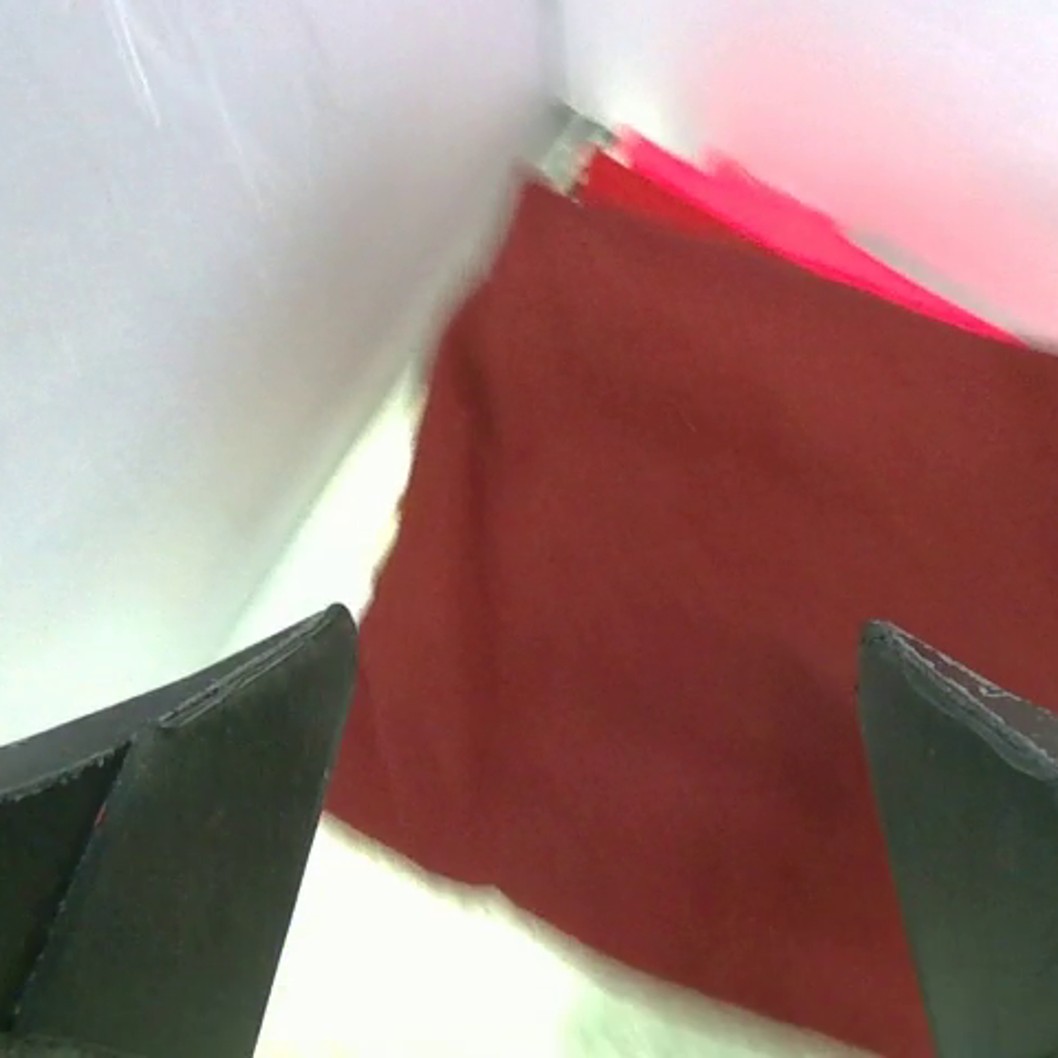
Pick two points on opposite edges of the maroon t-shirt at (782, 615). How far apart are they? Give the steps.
Actual size ≈ 23.6 cm
Edges: (645, 970), (902, 308)
Apparent size = √((902 − 645)² + (970 − 308)²) = 710 px
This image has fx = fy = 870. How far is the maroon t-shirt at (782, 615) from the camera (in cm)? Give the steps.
Distance from the camera = focal length × actual size ÷ apparent size = 870 × 23.6 ÷ 710 = 28.9 cm
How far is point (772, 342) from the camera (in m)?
0.30
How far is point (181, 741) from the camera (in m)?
0.09
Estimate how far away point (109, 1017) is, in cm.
8.2
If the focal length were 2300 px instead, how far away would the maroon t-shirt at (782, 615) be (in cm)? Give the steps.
Distance from the camera = focal length × actual size ÷ apparent size = 2300 × 23.6 ÷ 710 = 76.5 cm
